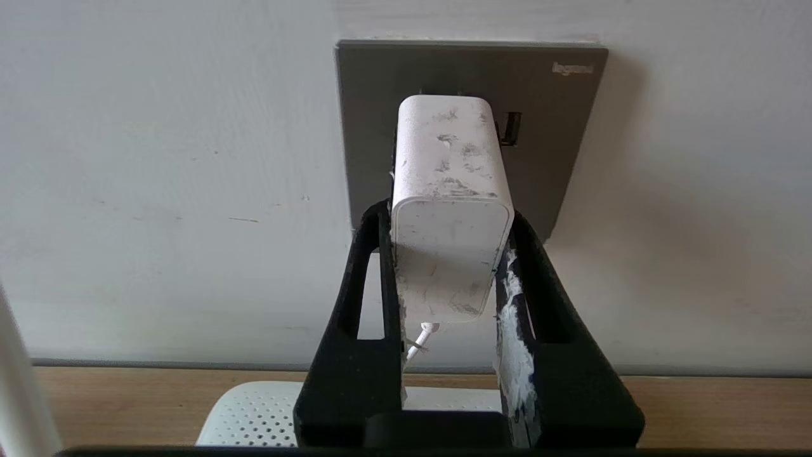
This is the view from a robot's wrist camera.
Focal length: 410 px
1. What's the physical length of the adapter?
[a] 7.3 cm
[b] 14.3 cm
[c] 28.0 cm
a
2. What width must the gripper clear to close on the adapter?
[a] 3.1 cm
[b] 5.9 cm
a
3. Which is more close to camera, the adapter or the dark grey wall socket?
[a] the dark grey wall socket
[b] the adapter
b
